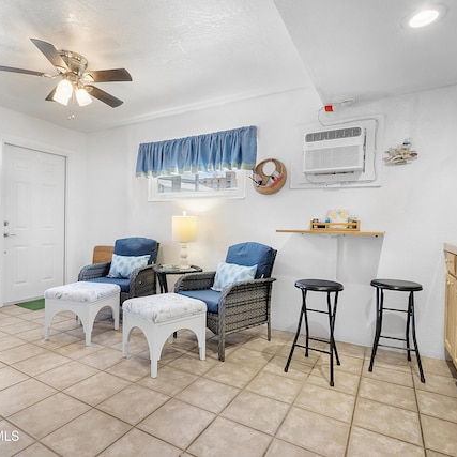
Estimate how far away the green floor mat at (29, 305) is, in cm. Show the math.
Endpoints: (15, 304), (44, 299)
True span ≈ 37.2 cm
Span in the image = √((44 − 15)² + (304 − 299)²) = 29 px
Focal length ≈ 310 px
Depth = focal length × true span / span in the image = 310 × 37.2 / 29 = 397.7 cm
